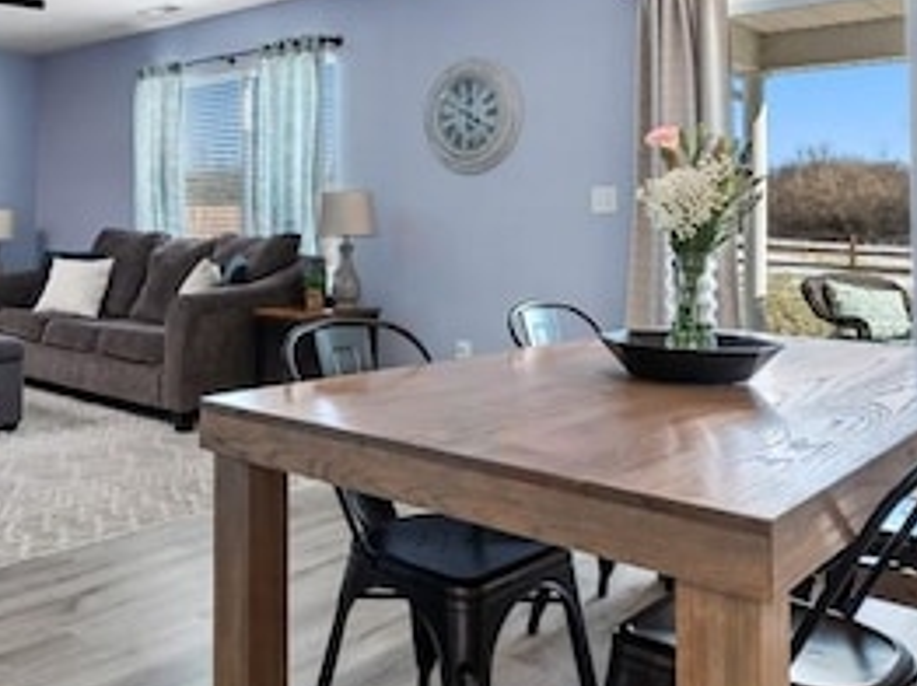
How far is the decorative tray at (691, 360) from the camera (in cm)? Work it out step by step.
Edge pixels: (604, 345), (781, 348)
True size ≈ 35.0 cm
Apparent size = √((781 − 604)² + (348 − 345)²) = 177 px
Focal length ≈ 970 px
Depth = focal length × true size ÷ apparent size = 970 × 35.0 ÷ 177 = 191.8 cm
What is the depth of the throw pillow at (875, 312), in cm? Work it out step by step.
Edge pixels: (827, 280), (909, 337)
True size ≈ 39.1 cm
Apparent size = √((909 − 827)² + (337 − 280)²) = 100 px
Depth = focal length × true size ÷ apparent size = 970 × 39.1 ÷ 100 = 379.3 cm
